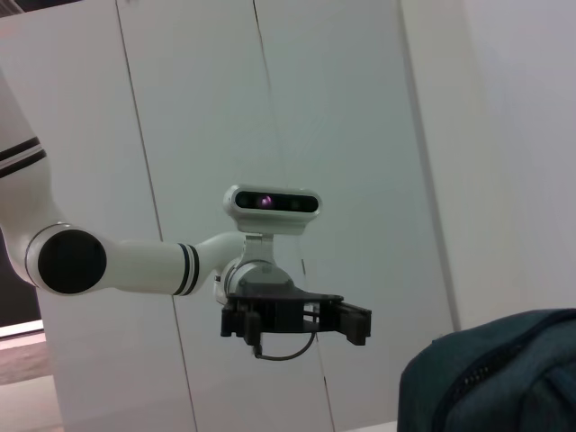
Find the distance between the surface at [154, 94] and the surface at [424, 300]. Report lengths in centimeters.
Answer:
91.0 centimeters
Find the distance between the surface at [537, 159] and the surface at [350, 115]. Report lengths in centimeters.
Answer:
69.9 centimeters
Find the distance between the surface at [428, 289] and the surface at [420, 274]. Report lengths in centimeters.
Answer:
4.6 centimeters
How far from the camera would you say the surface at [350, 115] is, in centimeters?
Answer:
145.6 centimeters
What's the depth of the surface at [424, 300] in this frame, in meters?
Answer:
1.458 meters
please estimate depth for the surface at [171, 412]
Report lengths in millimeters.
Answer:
1502 millimeters
